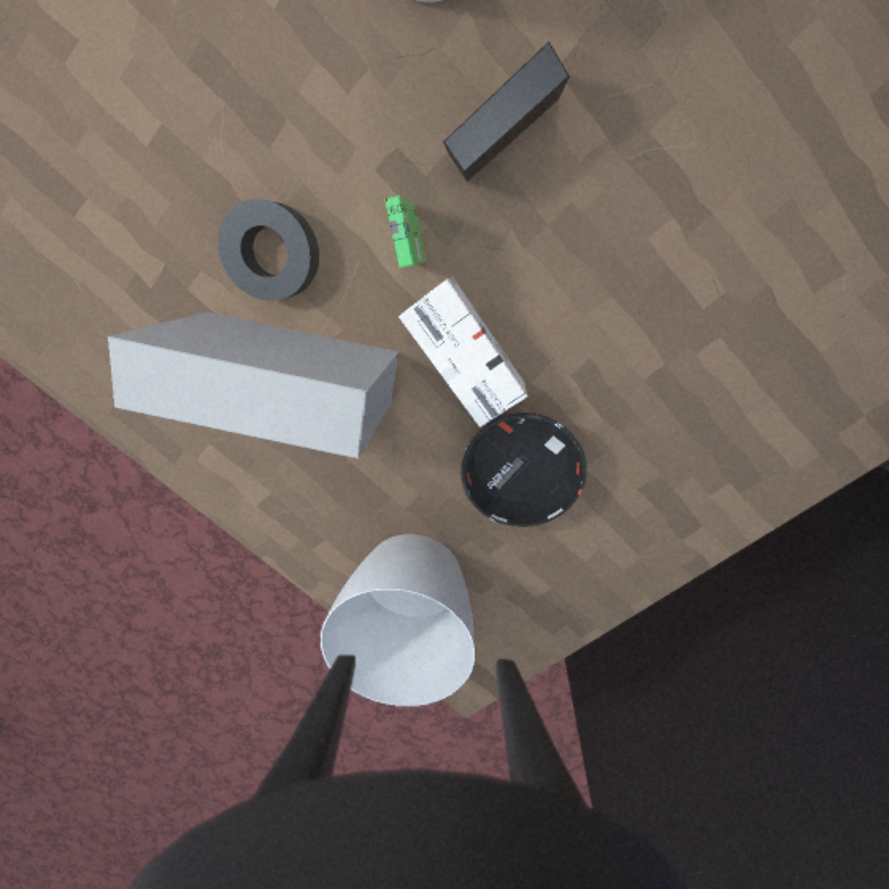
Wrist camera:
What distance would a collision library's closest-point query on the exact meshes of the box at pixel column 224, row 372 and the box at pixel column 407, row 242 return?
~6 cm

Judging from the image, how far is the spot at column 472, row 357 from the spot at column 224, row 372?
~15 cm

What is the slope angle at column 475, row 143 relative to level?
~0°

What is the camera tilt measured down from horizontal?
~66°

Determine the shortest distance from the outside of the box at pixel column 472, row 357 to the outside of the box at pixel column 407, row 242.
~2 cm

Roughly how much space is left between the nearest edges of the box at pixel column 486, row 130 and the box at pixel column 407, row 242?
~3 cm

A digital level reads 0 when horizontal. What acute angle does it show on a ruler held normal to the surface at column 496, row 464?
~90°

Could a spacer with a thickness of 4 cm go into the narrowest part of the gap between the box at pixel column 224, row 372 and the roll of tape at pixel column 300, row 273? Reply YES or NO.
NO

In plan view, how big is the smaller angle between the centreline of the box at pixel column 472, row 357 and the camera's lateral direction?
~54°

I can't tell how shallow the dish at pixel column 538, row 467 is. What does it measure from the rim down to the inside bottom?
~2 cm

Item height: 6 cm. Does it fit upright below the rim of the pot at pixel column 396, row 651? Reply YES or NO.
YES

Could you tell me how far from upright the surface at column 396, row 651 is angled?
~10°

